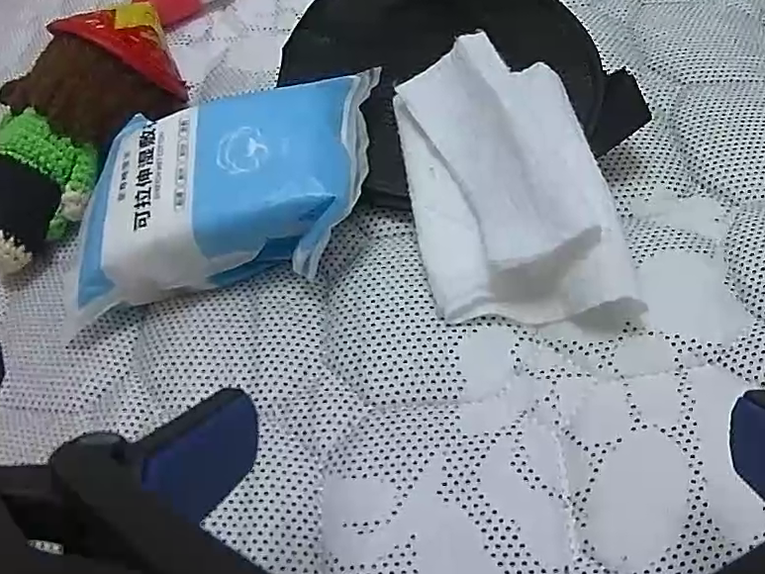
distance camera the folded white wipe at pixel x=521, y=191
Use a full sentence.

In camera coordinates, the folded white wipe at pixel x=521, y=191 has a depth of 23.4 cm.

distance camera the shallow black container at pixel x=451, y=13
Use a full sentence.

In camera coordinates, the shallow black container at pixel x=451, y=13 has a depth of 27.4 cm.

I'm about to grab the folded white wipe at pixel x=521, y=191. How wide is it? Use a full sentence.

The folded white wipe at pixel x=521, y=191 has a width of 6.5 cm.

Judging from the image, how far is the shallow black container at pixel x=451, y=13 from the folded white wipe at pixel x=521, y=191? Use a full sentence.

The actual distance between the shallow black container at pixel x=451, y=13 and the folded white wipe at pixel x=521, y=191 is close to 8.5 cm.

